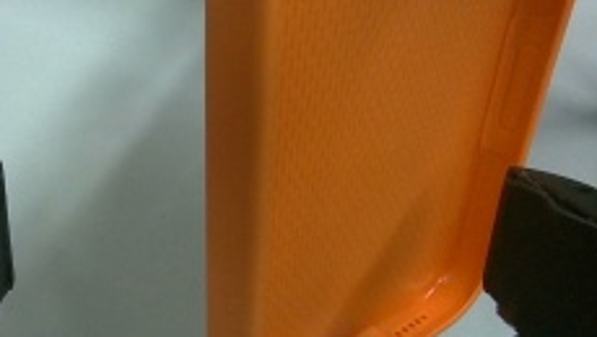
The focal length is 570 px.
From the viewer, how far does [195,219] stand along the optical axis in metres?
0.213

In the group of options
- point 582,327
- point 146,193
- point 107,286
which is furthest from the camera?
point 146,193

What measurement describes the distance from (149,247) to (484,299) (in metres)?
0.126

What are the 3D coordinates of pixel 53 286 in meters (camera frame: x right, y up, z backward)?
(-0.084, -0.041, -0.183)

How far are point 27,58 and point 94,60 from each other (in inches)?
1.22

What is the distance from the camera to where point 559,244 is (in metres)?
0.077

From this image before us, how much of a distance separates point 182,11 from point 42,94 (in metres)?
0.088

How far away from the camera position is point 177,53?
26.5 centimetres

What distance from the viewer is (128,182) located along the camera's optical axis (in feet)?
0.708

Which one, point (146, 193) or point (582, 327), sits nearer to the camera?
point (582, 327)

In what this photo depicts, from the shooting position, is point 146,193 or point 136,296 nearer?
point 136,296

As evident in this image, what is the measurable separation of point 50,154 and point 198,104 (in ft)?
0.224

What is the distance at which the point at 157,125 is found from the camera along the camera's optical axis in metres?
0.236

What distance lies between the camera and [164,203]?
0.214 metres

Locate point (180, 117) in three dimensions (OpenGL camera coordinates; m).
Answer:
(-0.052, 0.022, -0.241)

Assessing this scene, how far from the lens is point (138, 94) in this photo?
9.61 inches

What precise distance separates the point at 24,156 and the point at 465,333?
0.179 metres

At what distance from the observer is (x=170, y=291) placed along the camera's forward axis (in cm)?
19.3

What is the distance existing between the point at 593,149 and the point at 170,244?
0.204 m

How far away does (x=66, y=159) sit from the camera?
215mm

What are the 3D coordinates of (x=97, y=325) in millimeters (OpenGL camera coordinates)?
(-67, -53, -179)

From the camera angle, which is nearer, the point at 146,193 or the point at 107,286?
the point at 107,286

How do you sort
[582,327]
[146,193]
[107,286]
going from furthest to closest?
1. [146,193]
2. [107,286]
3. [582,327]
